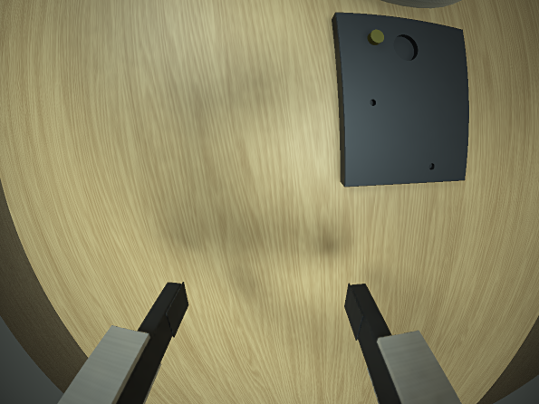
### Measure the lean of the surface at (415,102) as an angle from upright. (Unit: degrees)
Roughly 90°

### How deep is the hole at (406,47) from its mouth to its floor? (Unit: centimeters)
Roughly 0.5 centimetres

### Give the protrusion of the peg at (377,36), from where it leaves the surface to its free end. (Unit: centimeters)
Roughly 0.7 centimetres

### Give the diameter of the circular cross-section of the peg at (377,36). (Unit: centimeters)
Roughly 0.8 centimetres

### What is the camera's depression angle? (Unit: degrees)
Roughly 70°

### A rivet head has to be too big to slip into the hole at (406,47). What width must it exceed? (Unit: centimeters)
Roughly 1.7 centimetres

